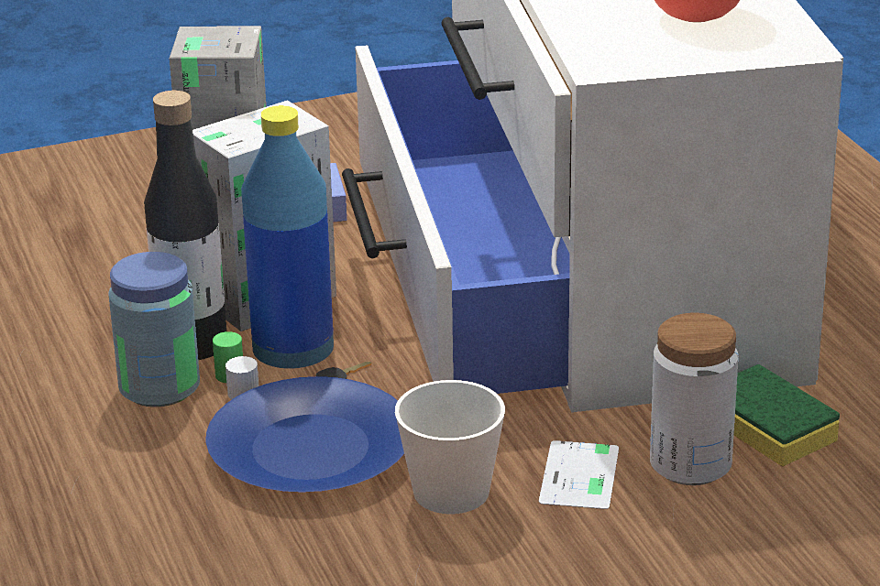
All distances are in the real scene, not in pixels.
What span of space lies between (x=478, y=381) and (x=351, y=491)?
0.153 m

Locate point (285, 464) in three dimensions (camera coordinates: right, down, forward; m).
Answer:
(-0.121, 0.134, 1.734)

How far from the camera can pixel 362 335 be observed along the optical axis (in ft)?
6.260

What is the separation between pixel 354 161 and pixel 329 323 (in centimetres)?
36.3

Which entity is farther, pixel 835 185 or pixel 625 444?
pixel 835 185

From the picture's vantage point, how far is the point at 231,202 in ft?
6.078

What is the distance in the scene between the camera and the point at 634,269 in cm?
174.1

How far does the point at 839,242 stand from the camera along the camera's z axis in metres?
2.037

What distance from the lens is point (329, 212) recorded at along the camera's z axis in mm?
1921

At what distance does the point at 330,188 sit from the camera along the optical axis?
1911mm

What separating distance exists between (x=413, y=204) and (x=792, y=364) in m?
0.337

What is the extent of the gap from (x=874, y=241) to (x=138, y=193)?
27.56 inches

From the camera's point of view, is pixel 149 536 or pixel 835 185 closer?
pixel 149 536

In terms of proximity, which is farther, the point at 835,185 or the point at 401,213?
the point at 835,185

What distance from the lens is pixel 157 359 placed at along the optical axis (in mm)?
1786

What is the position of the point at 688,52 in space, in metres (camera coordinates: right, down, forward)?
(0.191, -0.185, 1.701)

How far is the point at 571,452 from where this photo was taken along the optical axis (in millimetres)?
1747

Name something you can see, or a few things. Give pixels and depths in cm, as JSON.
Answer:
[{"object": "bottle", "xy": [287, 248], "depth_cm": 180.6}, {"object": "cup", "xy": [450, 461], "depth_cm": 164.5}]
